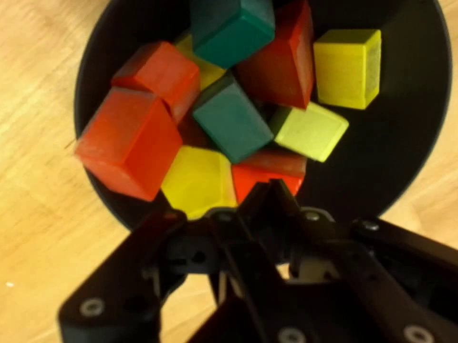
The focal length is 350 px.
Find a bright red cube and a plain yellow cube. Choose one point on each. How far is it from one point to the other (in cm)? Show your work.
Bright red cube: pixel (265, 172), depth ≈ 19.5 cm
Plain yellow cube: pixel (346, 68), depth ≈ 17.7 cm
Gap in the image plane ≈ 6.5 cm
Depth gap = 19.5 - 17.7 = 1.8 cm
Straight-line distance = √(gap in the image plane² + depth gap²) = √(6.5² + 1.8²) = 6.7 cm
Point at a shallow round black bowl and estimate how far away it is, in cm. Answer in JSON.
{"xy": [401, 109], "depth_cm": 18.2}
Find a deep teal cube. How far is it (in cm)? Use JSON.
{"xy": [232, 35], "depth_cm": 15.5}
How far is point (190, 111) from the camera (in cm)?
18.3
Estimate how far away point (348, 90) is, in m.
0.184
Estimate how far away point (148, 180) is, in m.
0.164
